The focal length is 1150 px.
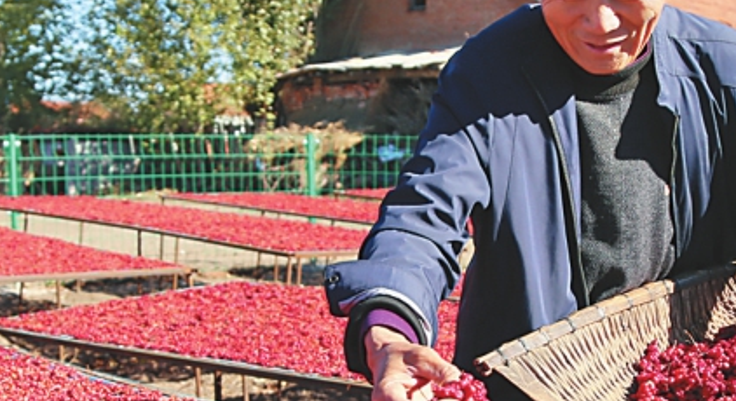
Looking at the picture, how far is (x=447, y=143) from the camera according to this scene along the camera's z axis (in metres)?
1.94

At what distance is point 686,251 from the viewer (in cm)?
229

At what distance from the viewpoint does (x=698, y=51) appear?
2143mm

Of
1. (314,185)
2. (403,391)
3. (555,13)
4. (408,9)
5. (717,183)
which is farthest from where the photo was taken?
(408,9)

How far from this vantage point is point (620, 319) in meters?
2.07

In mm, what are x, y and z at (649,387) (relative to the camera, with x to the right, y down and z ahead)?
(516, 344, 2095)

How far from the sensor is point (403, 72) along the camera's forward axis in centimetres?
2157

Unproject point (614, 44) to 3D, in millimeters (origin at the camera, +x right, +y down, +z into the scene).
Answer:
(401, -252, 1902)

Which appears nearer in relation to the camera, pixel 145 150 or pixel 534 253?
pixel 534 253

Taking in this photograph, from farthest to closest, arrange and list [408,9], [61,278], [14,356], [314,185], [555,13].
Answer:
[408,9] → [314,185] → [61,278] → [14,356] → [555,13]

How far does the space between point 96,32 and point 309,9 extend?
471 centimetres

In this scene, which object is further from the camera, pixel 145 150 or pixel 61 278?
pixel 145 150

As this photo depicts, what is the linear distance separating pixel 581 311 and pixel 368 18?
24277mm

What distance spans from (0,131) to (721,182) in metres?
24.3

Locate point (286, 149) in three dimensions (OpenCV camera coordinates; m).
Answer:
(-1.41, -0.88, 19.95)

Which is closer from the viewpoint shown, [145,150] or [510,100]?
[510,100]

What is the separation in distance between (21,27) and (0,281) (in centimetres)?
1943

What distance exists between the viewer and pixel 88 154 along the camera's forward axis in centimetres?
1895

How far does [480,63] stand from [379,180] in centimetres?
1829

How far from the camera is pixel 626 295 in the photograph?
81.4 inches

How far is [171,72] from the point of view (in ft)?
72.6

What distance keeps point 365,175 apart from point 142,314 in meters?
14.8

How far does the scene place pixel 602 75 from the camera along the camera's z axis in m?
2.05
